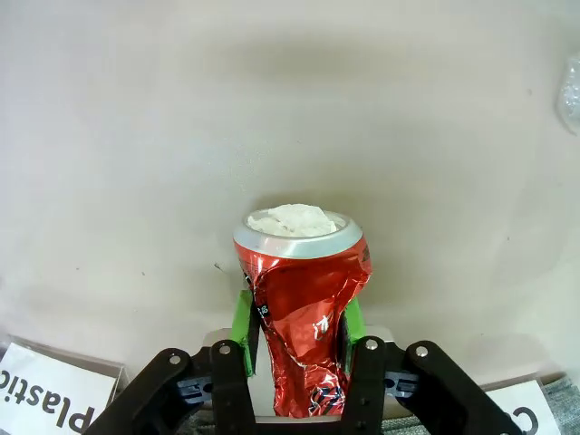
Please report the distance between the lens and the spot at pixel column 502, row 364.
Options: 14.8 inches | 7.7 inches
7.7 inches

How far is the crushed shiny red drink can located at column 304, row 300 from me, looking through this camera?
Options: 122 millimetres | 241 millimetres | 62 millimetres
122 millimetres

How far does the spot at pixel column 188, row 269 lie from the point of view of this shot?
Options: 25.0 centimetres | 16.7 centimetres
16.7 centimetres

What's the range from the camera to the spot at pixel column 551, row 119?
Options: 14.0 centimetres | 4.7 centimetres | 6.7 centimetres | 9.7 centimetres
14.0 centimetres

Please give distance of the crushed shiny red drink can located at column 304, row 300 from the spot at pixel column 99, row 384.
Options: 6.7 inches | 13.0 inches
6.7 inches

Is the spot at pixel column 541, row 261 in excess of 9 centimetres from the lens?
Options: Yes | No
Yes

